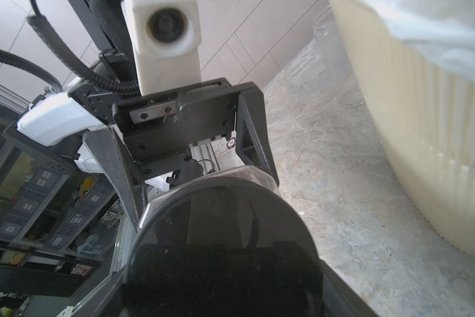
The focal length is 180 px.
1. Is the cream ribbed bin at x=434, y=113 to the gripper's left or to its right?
Right
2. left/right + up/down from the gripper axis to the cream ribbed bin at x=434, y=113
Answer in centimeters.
Right 10.3 centimeters; up 6.7 centimeters
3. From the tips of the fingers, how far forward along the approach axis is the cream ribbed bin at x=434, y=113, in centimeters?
3.1 centimeters
